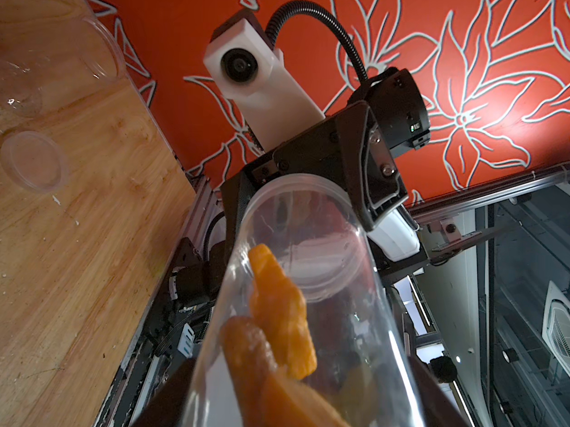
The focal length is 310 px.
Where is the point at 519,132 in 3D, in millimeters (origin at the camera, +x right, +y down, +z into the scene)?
(566, -184, 709)

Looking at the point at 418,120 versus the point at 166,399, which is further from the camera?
the point at 418,120

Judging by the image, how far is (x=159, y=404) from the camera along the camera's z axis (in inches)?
3.32

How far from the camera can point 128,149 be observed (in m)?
0.51

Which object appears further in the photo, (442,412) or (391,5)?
(391,5)

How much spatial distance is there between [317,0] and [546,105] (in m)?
0.57

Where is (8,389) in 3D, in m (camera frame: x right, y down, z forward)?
(-0.235, 0.140, 0.276)

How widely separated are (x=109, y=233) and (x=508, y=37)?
80.7 cm

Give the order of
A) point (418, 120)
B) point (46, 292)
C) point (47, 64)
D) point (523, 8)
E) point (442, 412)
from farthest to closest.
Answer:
point (523, 8) → point (47, 64) → point (46, 292) → point (418, 120) → point (442, 412)

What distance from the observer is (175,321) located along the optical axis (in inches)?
19.63

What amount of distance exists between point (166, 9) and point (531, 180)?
0.92 metres

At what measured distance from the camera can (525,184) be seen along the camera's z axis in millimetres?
756

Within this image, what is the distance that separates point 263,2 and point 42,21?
35.9 cm

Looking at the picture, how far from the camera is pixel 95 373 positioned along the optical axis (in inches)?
14.03

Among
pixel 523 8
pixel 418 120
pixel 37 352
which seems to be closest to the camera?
pixel 418 120

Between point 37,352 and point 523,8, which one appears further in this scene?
point 523,8

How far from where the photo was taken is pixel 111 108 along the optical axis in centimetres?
50.1

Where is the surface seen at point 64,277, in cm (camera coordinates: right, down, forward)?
(-24.3, 6.5, 35.0)

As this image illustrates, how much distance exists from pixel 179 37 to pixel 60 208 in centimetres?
41.4

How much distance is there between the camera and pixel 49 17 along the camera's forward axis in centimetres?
42.2

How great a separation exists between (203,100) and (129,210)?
1.038ft

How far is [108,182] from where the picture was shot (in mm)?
452

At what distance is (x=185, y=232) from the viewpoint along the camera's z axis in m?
0.62
